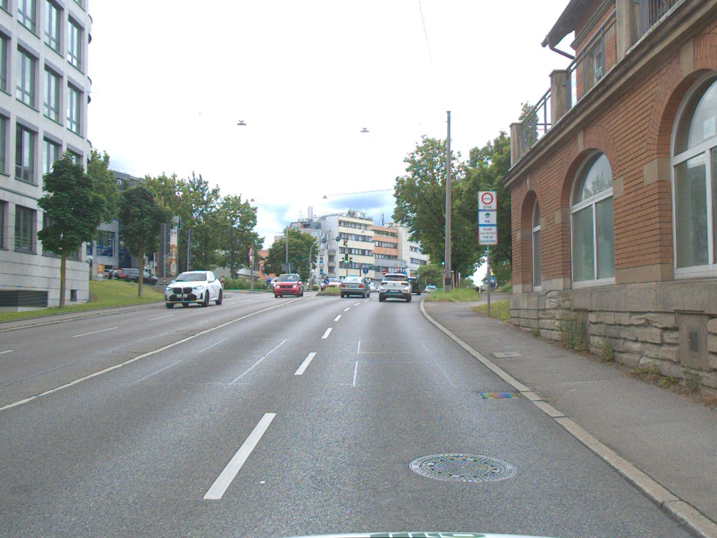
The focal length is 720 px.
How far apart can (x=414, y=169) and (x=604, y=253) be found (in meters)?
41.0

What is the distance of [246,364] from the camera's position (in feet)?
39.7

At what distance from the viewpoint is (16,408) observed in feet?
27.6

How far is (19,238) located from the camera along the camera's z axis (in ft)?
110

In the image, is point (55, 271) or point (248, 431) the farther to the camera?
point (55, 271)

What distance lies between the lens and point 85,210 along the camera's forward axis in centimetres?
3235

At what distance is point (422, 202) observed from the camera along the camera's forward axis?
178 feet

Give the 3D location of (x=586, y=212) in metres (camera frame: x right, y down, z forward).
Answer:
(4.61, -1.09, 14.43)

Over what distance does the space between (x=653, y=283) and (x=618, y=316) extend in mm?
1498

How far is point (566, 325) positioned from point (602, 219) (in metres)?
2.04

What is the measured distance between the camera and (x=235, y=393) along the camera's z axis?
9.13 m

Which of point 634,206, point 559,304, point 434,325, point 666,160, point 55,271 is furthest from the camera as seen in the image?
point 55,271

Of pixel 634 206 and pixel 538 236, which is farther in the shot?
pixel 538 236

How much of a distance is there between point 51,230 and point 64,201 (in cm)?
134

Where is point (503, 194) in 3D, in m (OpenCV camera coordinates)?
(5.01, -2.45, 24.74)

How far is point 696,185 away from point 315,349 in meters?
7.77

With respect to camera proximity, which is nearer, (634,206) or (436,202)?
(634,206)

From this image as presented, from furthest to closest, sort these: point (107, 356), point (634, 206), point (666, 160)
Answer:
1. point (107, 356)
2. point (634, 206)
3. point (666, 160)

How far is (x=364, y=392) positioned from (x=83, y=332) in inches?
504

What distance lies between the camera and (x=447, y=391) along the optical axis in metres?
9.39

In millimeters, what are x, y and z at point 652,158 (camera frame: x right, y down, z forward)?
(4153, -1496, 10051)

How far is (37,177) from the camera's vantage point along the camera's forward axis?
116 ft

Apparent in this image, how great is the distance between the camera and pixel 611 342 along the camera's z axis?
11.6 meters
